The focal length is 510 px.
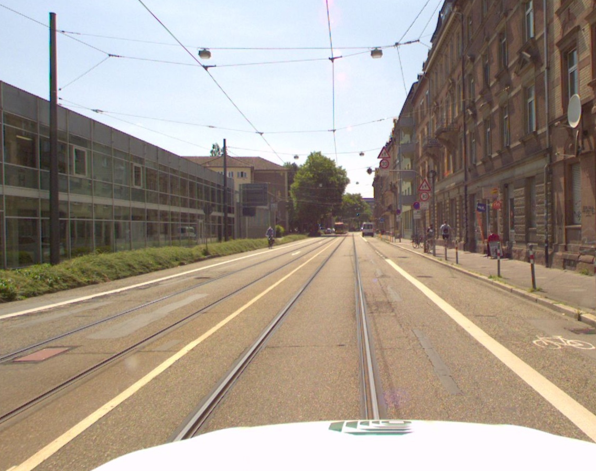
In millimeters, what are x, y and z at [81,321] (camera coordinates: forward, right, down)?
(8960, -3491, 1391)

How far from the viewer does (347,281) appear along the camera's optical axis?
14.4m

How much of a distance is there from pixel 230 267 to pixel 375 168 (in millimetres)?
12860

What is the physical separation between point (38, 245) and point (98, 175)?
653 cm

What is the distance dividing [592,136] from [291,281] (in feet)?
31.2

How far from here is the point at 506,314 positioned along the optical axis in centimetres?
865

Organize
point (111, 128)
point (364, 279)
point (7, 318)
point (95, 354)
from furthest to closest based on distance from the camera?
1. point (111, 128)
2. point (364, 279)
3. point (7, 318)
4. point (95, 354)

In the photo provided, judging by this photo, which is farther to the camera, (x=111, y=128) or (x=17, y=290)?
(x=111, y=128)

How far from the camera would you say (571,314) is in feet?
27.8

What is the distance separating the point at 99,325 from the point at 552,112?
15.1 m

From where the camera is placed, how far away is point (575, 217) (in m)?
15.0

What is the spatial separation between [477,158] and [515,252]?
780 centimetres

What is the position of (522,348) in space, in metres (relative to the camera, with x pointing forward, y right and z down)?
(6.15, 2.87, 1.41)

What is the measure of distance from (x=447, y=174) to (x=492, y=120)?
36.4ft

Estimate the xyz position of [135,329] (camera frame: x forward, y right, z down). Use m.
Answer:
(8.04, -2.37, 1.39)

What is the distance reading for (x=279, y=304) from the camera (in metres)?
10.2

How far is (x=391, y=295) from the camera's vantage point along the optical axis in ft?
36.6

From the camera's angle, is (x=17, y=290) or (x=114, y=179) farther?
(x=114, y=179)

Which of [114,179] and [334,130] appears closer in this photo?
[334,130]

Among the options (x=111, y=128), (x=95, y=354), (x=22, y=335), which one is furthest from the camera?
(x=111, y=128)

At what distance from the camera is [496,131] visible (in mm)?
22879

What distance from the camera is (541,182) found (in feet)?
57.0

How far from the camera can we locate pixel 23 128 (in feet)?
71.1
